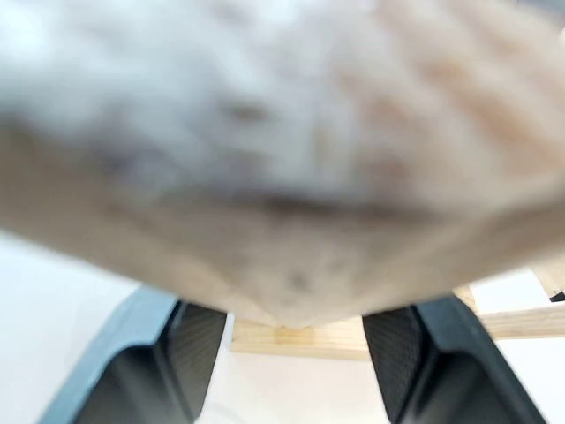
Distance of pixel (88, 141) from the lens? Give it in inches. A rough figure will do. 3 in.
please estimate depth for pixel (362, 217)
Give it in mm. 63 mm.
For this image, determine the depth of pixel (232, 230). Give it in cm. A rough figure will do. 6 cm.
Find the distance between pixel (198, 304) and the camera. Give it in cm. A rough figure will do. 6 cm.
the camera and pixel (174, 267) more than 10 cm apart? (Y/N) N.
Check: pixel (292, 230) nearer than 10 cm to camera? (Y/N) Y.
